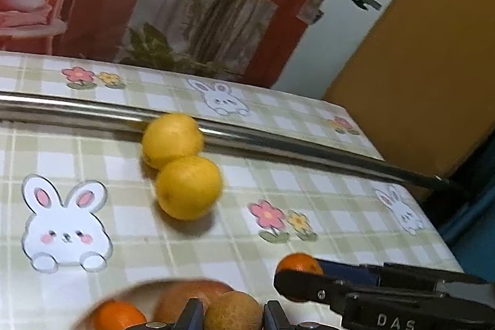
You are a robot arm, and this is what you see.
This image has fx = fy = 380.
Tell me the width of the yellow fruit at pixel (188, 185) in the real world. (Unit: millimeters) 54 mm
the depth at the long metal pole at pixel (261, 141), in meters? 0.422 m
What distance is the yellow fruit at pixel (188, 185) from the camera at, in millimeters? 295 mm
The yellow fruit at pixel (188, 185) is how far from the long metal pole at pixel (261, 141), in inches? 6.1 in
